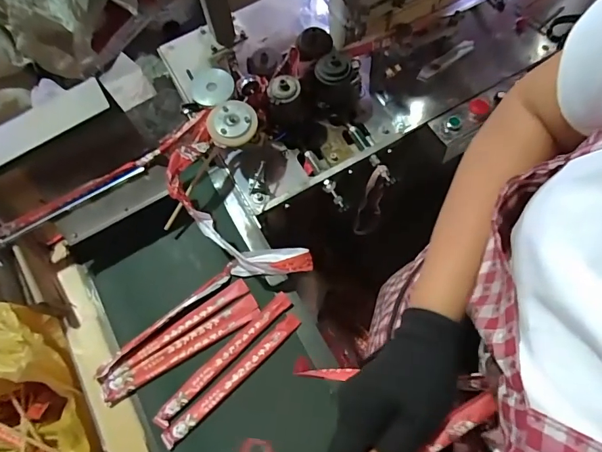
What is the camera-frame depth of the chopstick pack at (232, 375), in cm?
75.0
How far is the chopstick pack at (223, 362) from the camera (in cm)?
76.3
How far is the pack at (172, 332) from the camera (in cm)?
79.0
